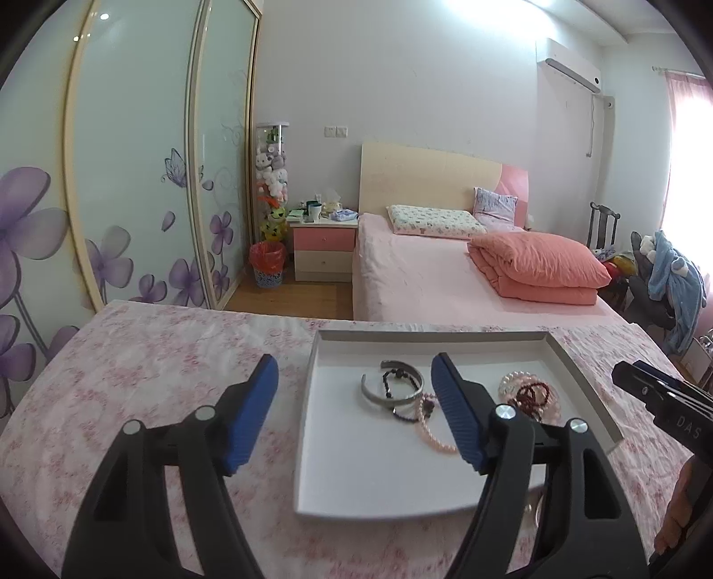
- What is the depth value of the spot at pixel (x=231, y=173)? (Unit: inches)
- The camera is 64.1 in from the spot at pixel (x=231, y=173).
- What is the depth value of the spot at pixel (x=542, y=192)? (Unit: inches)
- The camera is 79.7 in from the spot at pixel (x=542, y=192).
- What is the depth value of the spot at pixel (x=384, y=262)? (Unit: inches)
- The camera is 52.3 in from the spot at pixel (x=384, y=262).
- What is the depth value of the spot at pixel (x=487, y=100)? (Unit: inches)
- The camera is 65.5 in from the spot at pixel (x=487, y=100).
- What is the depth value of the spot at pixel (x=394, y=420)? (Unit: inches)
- The camera is 9.5 in from the spot at pixel (x=394, y=420).
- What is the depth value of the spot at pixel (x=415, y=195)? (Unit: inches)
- The camera is 78.5 in from the spot at pixel (x=415, y=195).
